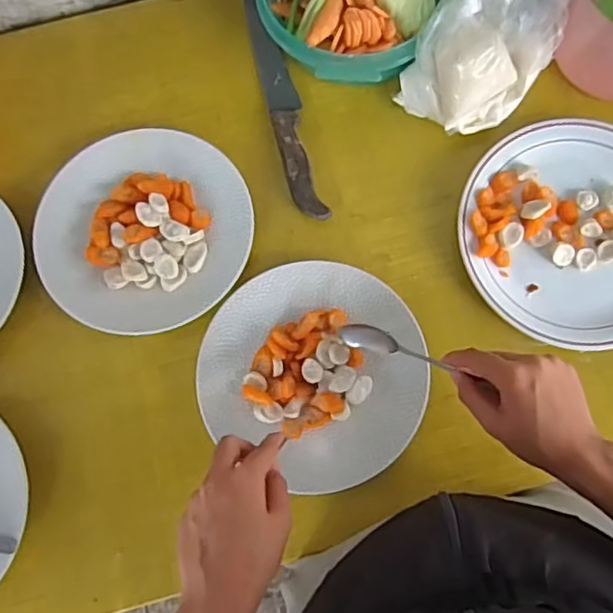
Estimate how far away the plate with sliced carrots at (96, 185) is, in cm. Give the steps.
Endpoints: (33, 232), (255, 232)
True size: about 21.7 cm
Size in the image = 255 - 33 = 222 px
Focal length: about 610 px
Distance from the camera = focal length * true size / size in the image = 610 * 21.7 / 222 = 59.6 cm
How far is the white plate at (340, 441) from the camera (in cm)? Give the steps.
Endpoints: (194, 381), (431, 381)
True size: about 21.3 cm
Size in the image = 431 - 194 = 237 px
Distance from the camera = focal length * true size / size in the image = 610 * 21.3 / 237 = 54.8 cm
